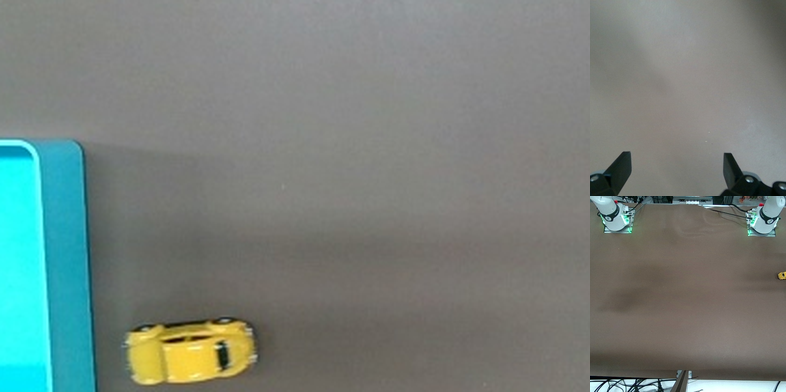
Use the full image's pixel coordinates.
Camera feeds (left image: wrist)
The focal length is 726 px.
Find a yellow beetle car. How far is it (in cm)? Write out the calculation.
Position in the image: (191, 351)
Edge pixels: (128, 359), (257, 346)
Apparent size = √((257 - 128)² + (359 - 346)²) = 130 px
True size ≈ 10.1 cm
Depth = focal length · true size / apparent size = 726 · 10.1 / 130 = 56.4 cm
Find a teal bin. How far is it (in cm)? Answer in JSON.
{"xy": [64, 322], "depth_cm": 55.5}
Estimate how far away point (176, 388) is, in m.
0.631
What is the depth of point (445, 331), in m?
0.613
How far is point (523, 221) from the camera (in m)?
0.596
